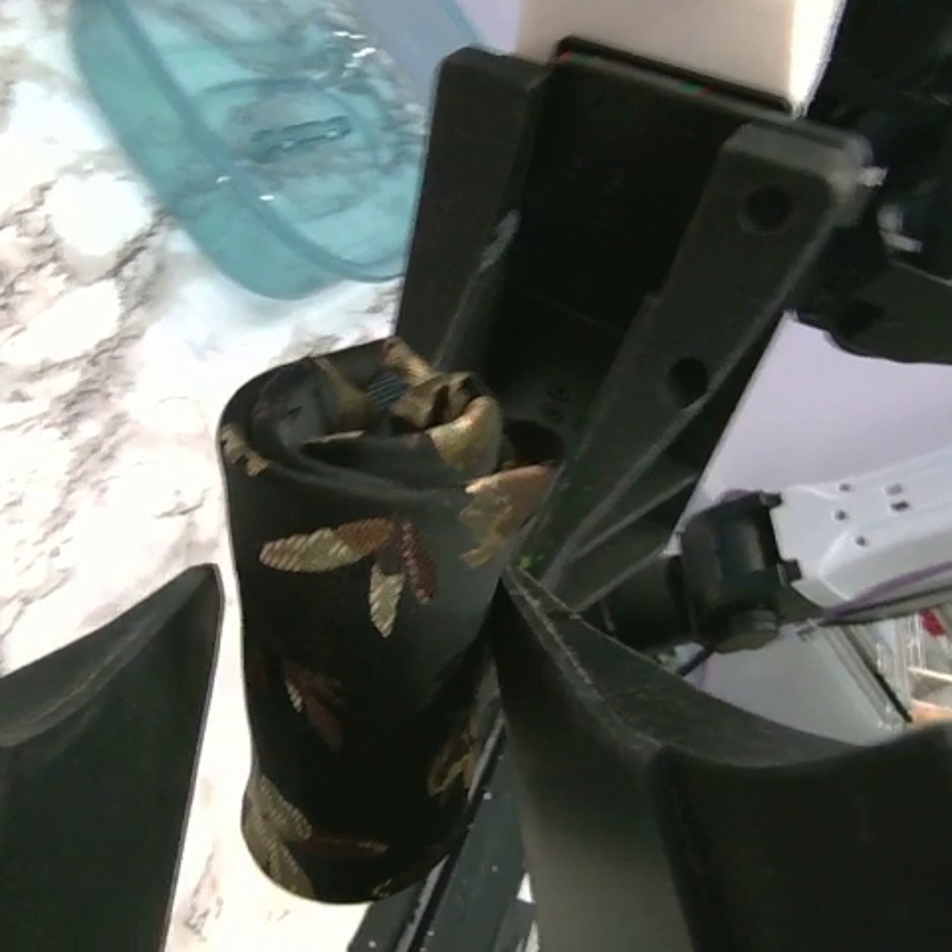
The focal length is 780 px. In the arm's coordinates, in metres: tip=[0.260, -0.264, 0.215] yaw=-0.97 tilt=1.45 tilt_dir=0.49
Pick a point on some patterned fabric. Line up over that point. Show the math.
Patterned fabric: at (381, 486)
Going straight down, the gripper lands at: (350, 583)
Error right in the picture: about -0.027 m (measured in the arm's xy plane; from this camera angle, the point appears right of the landing spot)
Error up in the picture: about -0.008 m (measured in the arm's xy plane; from this camera angle, the point appears above the landing spot)
Picture right, in the arm's axes = (cos(yaw), sin(yaw)) = (cos(-0.97), sin(-0.97)) = (0.565, -0.825)
Picture up, in the arm's axes = (-sin(yaw), cos(yaw)) = (0.825, 0.565)
Move = error right * picture right + error up * picture up = -0.027 * (0.565, -0.825) + (-0.008) * (0.825, 0.565) = (-0.022, 0.018) m
New position = tip + move = (0.260, -0.264) + (-0.022, 0.018) = (0.238, -0.246) m
Length of the move = sqrt((-0.022)^2 + 0.018^2) = 0.028 m
Lined up to begin with (within 0.02 m)? 0.028 >= 0.02, so no
